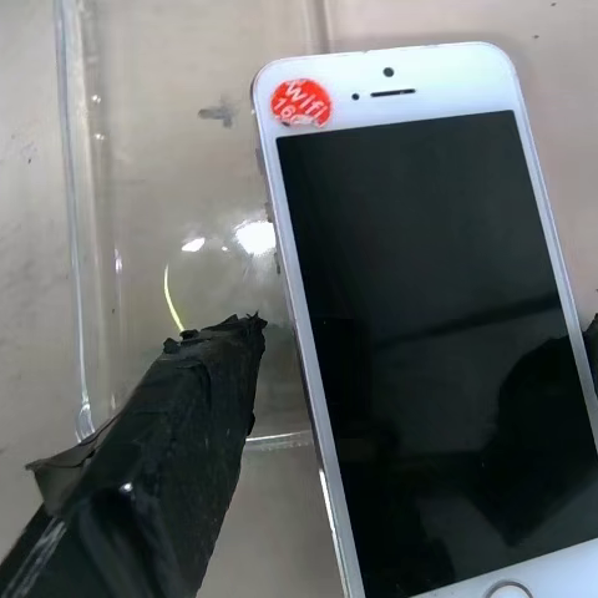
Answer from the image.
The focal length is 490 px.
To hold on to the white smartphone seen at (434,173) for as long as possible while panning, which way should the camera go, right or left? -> right
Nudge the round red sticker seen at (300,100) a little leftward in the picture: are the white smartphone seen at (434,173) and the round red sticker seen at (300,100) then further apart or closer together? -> further apart
